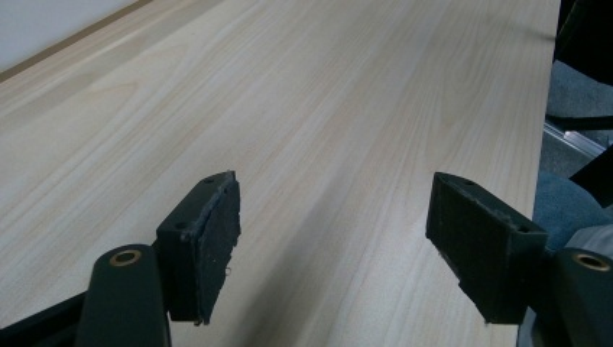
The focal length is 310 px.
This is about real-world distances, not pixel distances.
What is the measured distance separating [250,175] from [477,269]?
0.114 metres

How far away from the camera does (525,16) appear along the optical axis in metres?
0.309

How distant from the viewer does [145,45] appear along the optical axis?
0.189m

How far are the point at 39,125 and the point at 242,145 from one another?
97 millimetres

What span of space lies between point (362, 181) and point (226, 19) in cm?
14.5

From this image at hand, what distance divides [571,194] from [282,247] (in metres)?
0.332

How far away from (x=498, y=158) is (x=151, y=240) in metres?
0.213

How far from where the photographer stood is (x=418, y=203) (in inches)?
7.01

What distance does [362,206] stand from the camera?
0.555 feet

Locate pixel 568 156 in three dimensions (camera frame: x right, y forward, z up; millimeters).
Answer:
(906, 1075, 59)

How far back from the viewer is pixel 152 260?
0.064 meters

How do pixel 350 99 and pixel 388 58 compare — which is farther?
pixel 388 58

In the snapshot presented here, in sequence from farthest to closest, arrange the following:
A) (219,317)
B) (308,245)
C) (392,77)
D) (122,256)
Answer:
1. (392,77)
2. (308,245)
3. (219,317)
4. (122,256)

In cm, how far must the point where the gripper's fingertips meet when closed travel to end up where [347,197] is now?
5.8

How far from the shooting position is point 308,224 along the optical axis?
0.518 feet

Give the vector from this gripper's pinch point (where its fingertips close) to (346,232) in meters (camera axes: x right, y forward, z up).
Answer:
(0.011, 0.047, -0.022)

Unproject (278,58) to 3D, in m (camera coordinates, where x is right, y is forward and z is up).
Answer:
(-0.019, 0.207, 0.076)

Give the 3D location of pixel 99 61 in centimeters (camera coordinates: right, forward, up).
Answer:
(-11.8, 17.6, 6.4)

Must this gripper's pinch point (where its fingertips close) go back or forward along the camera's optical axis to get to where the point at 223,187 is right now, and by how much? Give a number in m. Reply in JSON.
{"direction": "back", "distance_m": 0.026}

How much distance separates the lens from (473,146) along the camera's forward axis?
208 mm

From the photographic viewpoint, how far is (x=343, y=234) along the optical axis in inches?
6.27

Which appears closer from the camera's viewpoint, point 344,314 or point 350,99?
point 344,314

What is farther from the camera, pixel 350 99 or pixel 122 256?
pixel 350 99

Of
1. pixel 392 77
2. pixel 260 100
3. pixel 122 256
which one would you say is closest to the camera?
pixel 122 256

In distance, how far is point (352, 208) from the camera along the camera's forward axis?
0.549ft

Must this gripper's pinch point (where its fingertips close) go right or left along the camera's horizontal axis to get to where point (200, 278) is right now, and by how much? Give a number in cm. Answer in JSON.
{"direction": "left", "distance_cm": 3.3}

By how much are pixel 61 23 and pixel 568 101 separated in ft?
5.053
